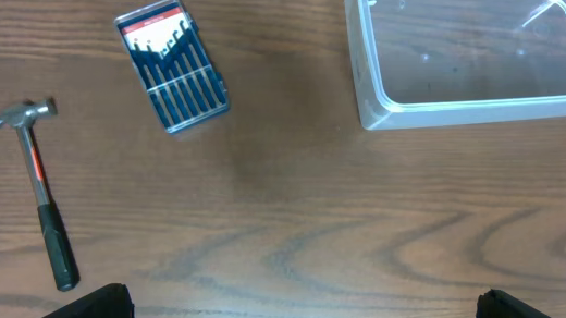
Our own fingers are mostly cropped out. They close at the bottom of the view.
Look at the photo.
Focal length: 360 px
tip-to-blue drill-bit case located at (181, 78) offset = 126 millimeters left, 8 millimeters up, 293 millimeters forward
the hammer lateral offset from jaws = 277 millimeters left
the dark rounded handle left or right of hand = Left
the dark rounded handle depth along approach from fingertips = 179 millimeters
